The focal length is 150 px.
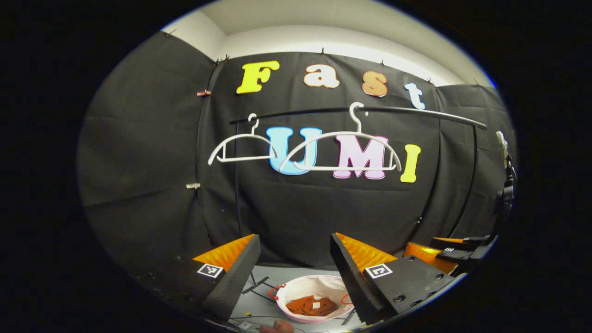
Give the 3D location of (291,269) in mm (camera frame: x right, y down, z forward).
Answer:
(-37, 959, 970)

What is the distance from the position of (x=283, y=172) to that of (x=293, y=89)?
0.611 metres

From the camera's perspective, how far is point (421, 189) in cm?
78.9

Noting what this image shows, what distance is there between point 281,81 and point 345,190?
909 mm

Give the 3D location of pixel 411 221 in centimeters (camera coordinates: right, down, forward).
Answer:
(91.0, 47.0, 82.8)

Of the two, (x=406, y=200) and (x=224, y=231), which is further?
(x=224, y=231)

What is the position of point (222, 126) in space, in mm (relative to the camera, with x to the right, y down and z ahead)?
(-503, -328, 881)

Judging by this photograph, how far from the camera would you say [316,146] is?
857mm

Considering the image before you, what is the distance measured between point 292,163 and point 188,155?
0.698 metres

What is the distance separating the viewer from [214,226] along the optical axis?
2.995 feet

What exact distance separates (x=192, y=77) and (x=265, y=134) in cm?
77.8

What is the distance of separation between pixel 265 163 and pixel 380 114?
0.829 m

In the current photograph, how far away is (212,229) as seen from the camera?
905mm

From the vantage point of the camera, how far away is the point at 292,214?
2.900 ft

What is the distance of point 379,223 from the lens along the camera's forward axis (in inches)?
33.10

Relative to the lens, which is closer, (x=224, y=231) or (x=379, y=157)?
(x=379, y=157)

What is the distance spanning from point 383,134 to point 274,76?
0.849m

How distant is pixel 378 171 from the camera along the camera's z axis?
2.667ft

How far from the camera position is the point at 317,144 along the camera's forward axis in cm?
85.6

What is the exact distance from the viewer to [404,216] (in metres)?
0.824
